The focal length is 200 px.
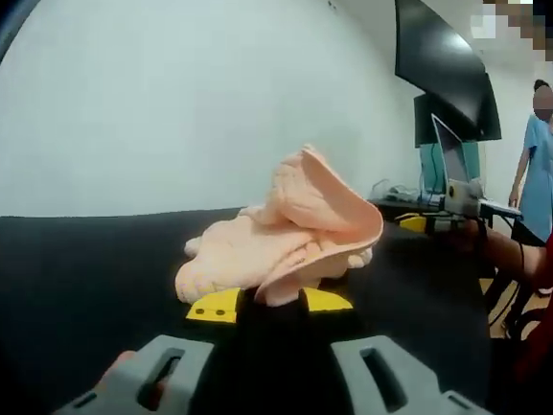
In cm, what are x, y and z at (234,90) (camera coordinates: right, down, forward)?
(-14.8, -40.9, 61.7)

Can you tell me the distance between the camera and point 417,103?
0.87 metres

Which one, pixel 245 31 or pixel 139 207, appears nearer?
pixel 139 207

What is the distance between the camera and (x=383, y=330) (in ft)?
0.39

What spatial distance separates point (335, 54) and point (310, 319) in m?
1.39

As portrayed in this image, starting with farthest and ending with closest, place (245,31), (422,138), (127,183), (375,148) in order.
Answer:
1. (375,148)
2. (422,138)
3. (245,31)
4. (127,183)

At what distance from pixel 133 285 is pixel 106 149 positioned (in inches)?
18.05

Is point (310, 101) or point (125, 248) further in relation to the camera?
point (310, 101)

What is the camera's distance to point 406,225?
29.8 centimetres

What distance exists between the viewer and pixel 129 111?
409 mm

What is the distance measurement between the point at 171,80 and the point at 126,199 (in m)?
0.38

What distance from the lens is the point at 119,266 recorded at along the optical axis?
17.7 centimetres

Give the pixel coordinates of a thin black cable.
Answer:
(522,260)

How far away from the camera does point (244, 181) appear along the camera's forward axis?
711 mm

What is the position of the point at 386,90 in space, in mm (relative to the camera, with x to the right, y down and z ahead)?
(1048, -1095, 1477)

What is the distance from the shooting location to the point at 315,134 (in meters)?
0.92

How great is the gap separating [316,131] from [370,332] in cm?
96.3

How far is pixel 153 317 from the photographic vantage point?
117mm
